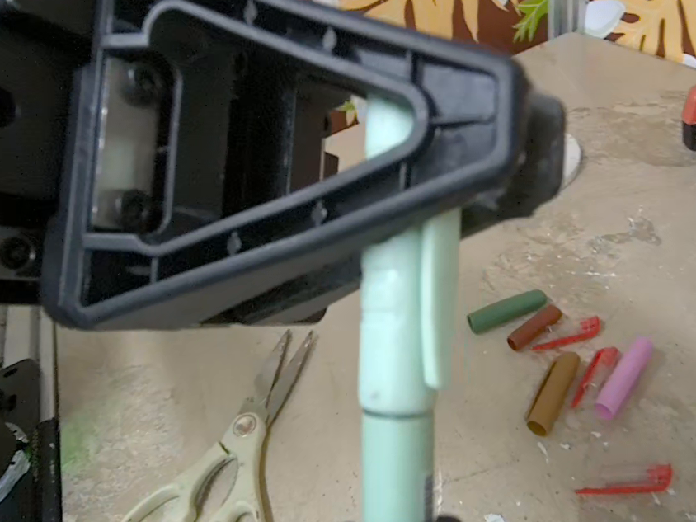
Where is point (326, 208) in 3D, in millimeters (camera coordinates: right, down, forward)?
(-3, -8, 86)

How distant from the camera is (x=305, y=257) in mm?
89

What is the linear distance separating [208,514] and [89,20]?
0.306 meters

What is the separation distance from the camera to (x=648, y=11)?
671 millimetres

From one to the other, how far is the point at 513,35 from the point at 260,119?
2.481 ft

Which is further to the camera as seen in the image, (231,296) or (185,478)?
(185,478)

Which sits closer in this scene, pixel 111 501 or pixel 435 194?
pixel 435 194

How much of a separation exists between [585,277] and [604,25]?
19.47 inches

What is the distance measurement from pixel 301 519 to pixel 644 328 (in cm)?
24.8

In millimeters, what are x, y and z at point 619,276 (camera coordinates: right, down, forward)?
(203, 10, 402)

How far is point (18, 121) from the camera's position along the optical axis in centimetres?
10.0

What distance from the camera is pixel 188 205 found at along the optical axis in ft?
0.342

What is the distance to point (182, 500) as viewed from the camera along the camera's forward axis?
343 millimetres

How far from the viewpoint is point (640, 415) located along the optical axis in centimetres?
32.2

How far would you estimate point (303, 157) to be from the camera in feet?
0.406

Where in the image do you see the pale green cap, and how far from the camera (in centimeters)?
(390, 332), 8.2 centimeters

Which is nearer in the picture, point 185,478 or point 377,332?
point 377,332

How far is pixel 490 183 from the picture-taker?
0.074 metres
